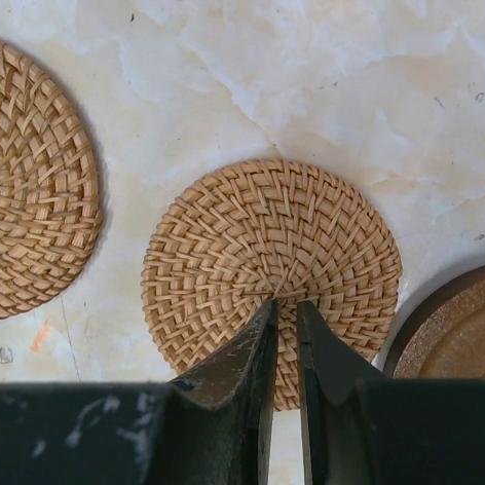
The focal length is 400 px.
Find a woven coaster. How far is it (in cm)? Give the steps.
Position in the image: (25, 175)
Edges: (35, 64), (35, 306)
Span in pixels = 306 − 64 = 242 px
Physical span ≈ 8.8 cm
Depth = focal length × physical span ÷ span in pixels = 400 × 8.8 ÷ 242 = 14.5 cm
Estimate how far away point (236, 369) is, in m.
0.08
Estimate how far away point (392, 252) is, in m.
0.15
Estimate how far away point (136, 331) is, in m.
0.16
